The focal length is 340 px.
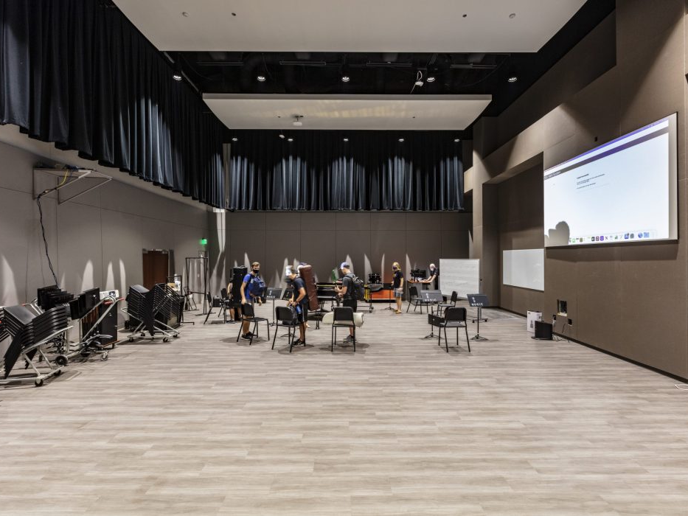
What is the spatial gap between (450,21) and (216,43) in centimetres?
466

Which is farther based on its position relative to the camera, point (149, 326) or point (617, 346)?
point (149, 326)

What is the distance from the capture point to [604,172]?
5.74 meters

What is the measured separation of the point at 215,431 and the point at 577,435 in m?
3.35

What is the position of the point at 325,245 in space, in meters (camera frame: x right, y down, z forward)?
(-0.75, -0.50, 14.09)

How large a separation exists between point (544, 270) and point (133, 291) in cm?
873

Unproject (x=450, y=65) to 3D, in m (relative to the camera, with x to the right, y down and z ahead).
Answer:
(2.70, -4.89, 8.68)

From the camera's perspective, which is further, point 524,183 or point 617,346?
point 524,183

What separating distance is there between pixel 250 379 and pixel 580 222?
6348mm

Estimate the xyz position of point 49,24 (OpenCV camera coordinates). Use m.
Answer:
(-4.13, -3.27, 4.84)

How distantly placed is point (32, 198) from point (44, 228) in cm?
52

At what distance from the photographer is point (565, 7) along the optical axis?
5.92 meters

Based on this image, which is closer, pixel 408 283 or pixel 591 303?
pixel 591 303

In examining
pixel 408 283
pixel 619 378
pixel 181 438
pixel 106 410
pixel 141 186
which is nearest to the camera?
pixel 181 438

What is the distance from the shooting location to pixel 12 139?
528 cm

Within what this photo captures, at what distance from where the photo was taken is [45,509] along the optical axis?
2222mm

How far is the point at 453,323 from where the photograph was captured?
676 cm

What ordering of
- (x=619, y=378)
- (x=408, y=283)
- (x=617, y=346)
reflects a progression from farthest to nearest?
(x=408, y=283), (x=617, y=346), (x=619, y=378)

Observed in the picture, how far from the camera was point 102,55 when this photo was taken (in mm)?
5736

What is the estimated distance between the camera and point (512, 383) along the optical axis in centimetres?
447

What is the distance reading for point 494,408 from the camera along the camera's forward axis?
372 cm

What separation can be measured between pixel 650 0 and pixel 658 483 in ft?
20.2

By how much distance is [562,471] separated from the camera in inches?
102
